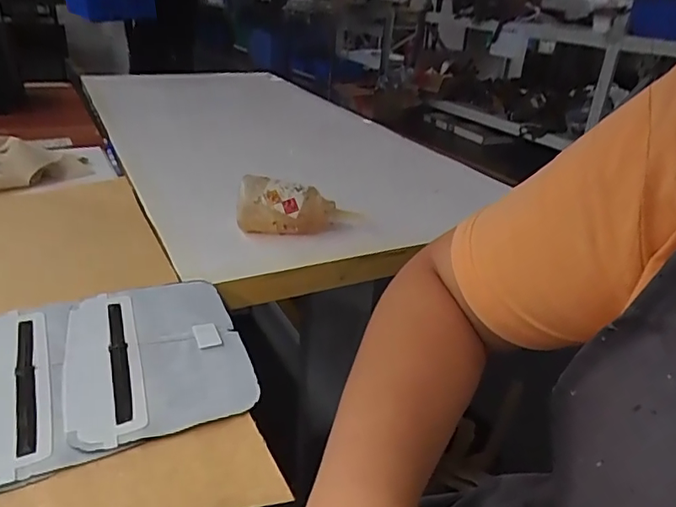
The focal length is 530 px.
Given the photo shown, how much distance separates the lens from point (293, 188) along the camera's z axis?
0.597 meters

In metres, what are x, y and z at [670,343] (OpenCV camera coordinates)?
(0.128, 0.035, 0.206)

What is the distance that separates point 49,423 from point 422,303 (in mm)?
262

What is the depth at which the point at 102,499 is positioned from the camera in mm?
313

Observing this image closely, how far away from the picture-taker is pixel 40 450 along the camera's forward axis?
1.103ft

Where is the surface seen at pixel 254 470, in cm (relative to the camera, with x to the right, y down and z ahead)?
(-5.3, 13.6, 33.4)

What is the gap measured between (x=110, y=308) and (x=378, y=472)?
1.050ft

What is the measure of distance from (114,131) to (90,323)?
4.324 feet

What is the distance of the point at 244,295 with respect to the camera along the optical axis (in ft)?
1.784

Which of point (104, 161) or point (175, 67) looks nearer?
point (104, 161)

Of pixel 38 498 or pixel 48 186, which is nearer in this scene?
pixel 38 498

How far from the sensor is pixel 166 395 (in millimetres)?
382

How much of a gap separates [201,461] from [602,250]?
0.872 ft

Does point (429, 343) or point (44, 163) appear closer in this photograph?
point (429, 343)

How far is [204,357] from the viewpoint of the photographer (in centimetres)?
42.4

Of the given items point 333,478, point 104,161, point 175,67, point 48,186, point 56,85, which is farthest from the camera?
point 175,67

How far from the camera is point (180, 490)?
0.322 metres

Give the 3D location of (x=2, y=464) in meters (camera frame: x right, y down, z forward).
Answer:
(-0.204, 0.128, 0.324)

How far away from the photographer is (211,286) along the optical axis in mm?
519

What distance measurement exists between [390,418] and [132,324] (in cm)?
26.7

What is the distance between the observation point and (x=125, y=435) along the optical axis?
13.68 inches

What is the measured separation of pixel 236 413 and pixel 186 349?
87 millimetres

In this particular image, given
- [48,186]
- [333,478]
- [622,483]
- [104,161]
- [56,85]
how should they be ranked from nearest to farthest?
[622,483] < [333,478] < [48,186] < [104,161] < [56,85]
